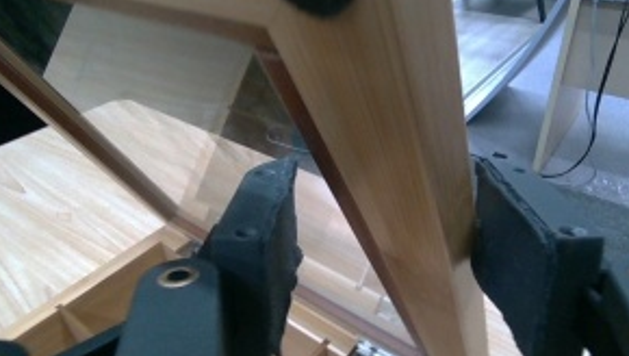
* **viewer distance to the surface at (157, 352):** 5.6 cm
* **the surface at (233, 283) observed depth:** 7.6 cm
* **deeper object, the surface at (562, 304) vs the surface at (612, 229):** The surface at (612, 229)
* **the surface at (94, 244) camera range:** 43.6 cm
